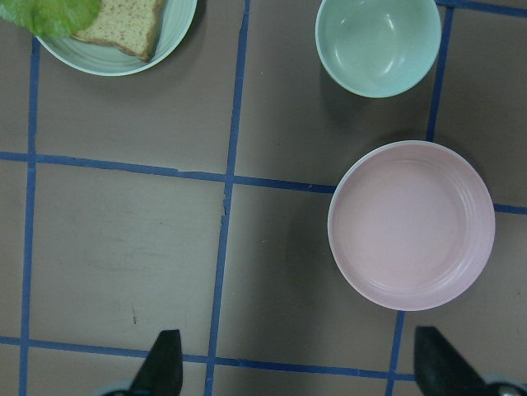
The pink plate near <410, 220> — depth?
19 inches

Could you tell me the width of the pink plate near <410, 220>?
8 inches

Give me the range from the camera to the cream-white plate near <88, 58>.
18 inches

